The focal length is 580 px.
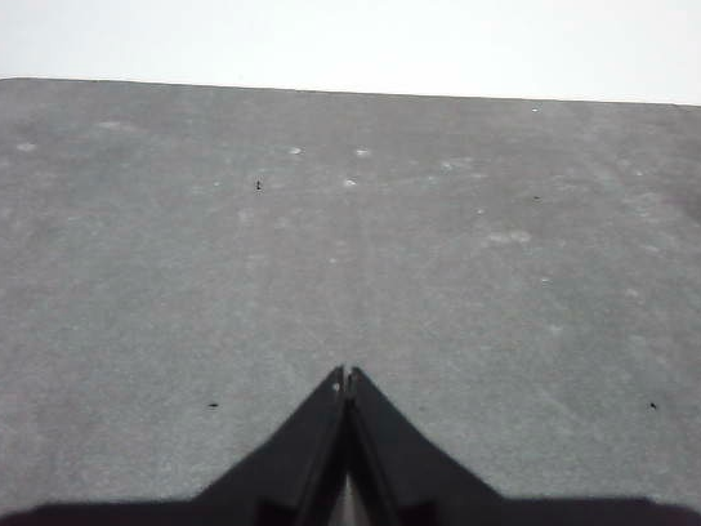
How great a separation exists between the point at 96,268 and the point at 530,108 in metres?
0.528

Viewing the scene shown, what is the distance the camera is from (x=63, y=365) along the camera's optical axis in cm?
29.5

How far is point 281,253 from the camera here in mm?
395

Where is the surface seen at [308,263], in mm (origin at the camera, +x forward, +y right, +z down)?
(386, -28, 0)

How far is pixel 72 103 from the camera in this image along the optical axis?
61.7 cm

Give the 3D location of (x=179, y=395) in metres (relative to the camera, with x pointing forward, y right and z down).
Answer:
(0.282, -0.083, 0.064)

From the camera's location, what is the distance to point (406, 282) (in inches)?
14.74

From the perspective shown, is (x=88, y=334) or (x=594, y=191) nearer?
(x=88, y=334)

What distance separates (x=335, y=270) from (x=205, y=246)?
0.091 m

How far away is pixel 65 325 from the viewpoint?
32.0 cm

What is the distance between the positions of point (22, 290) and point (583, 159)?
0.490m

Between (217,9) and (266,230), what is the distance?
14.01 inches

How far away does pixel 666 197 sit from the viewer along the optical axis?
0.507 meters

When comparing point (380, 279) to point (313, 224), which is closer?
point (380, 279)

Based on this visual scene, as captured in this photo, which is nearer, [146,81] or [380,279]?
[380,279]

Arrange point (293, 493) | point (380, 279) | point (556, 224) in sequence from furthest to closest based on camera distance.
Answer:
1. point (556, 224)
2. point (380, 279)
3. point (293, 493)

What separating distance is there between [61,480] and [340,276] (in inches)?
7.67

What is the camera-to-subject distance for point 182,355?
305 mm

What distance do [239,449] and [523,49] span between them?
604 millimetres

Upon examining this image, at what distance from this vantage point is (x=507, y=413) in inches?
11.27

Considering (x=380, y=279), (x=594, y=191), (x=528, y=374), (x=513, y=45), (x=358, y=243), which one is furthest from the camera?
(x=513, y=45)

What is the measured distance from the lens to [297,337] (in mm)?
323

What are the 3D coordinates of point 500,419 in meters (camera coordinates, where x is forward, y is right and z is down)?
(0.282, 0.072, 0.075)
